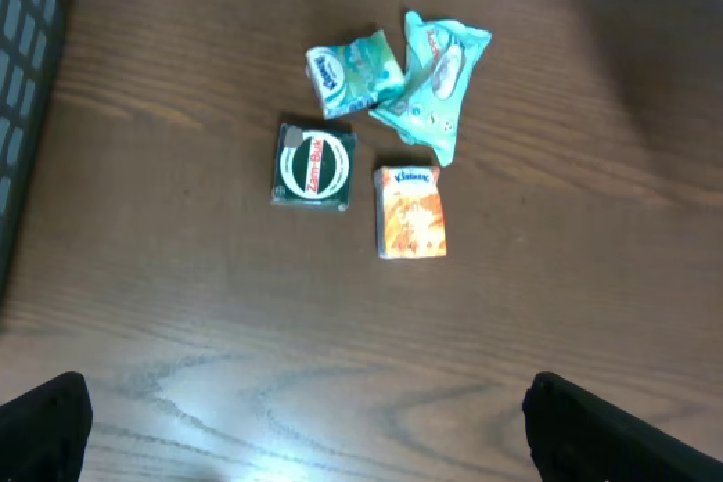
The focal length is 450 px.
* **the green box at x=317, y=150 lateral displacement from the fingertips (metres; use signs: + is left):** -0.011
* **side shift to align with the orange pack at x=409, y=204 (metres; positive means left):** -0.083
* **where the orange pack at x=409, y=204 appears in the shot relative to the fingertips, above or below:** above
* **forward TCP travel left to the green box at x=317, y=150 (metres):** 0.287
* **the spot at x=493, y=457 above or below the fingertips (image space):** below
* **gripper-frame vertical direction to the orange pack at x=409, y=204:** down
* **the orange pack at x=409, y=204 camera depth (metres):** 0.357
